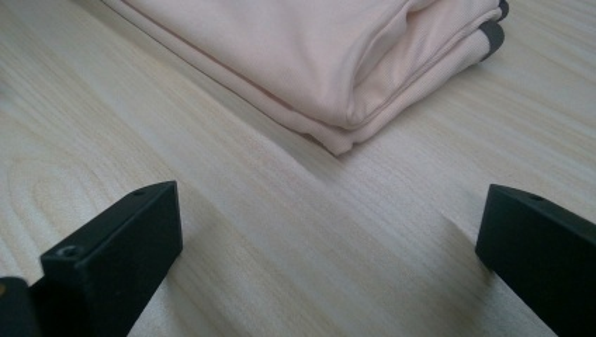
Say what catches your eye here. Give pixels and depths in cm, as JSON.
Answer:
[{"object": "cloth", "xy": [316, 48], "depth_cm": 9.7}]

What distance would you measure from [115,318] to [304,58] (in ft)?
0.293

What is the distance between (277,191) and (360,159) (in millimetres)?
32

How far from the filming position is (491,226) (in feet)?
0.256

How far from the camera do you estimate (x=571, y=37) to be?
14.1cm

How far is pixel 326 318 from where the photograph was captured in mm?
86

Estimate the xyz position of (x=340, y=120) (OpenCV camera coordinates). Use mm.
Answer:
(14, -15, 97)

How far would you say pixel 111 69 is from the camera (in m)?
0.132

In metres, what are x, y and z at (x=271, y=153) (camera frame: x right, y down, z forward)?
(-0.009, -0.005, 0.112)

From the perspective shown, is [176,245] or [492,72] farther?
[492,72]

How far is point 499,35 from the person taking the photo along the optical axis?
0.120 m

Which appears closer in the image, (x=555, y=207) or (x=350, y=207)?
(x=555, y=207)

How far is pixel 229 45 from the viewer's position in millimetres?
114

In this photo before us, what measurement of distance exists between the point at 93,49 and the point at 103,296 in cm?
12.9

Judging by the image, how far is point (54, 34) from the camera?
0.143 m

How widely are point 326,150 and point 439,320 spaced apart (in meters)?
0.063

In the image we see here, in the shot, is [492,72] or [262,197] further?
[492,72]

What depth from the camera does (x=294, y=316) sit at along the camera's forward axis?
0.086 metres
